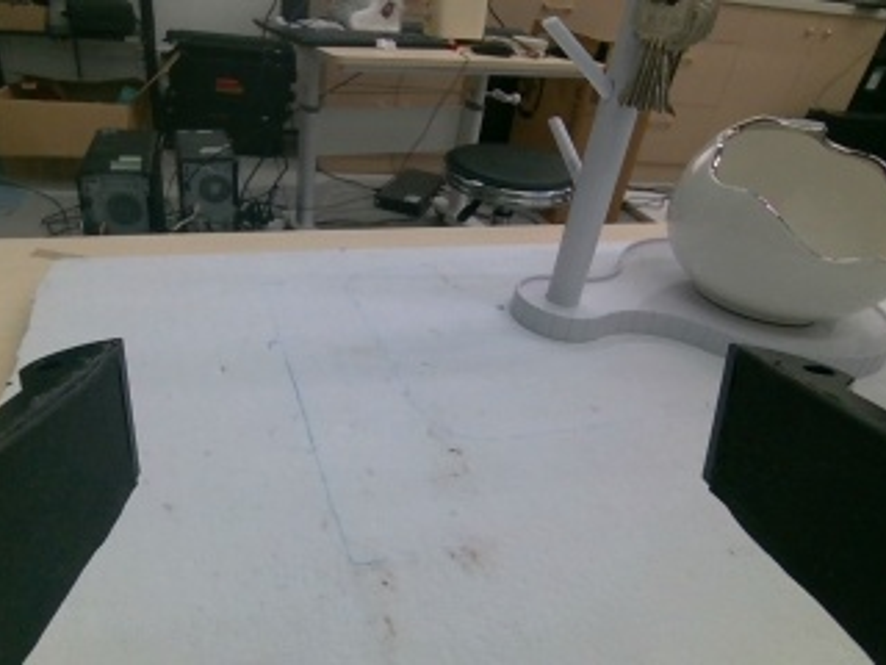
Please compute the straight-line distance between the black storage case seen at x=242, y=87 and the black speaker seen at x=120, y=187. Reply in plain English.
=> The direct distance between the black storage case seen at x=242, y=87 and the black speaker seen at x=120, y=187 works out to 1.306 m.
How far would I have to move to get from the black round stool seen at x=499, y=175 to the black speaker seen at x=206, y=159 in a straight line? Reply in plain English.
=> The real-world distance between the black round stool seen at x=499, y=175 and the black speaker seen at x=206, y=159 is approximately 0.844 m.
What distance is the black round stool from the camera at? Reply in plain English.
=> The black round stool is at a depth of 1.295 m.
